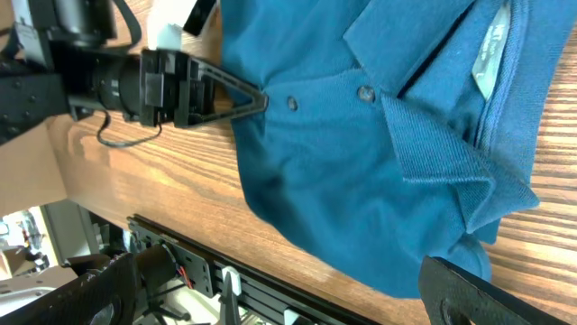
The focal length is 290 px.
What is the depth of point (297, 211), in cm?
29.9
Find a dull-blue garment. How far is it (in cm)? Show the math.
Pixel: (385, 159)
Edge pixels: (237, 148), (534, 148)
Span in pixels = 534 - 237 = 297 px
Actual span ≈ 25.0 cm
Distance from the camera = focal length · actual span / span in pixels = 290 · 25.0 / 297 = 24.4 cm
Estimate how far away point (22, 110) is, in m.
0.225
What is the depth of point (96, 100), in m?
0.265
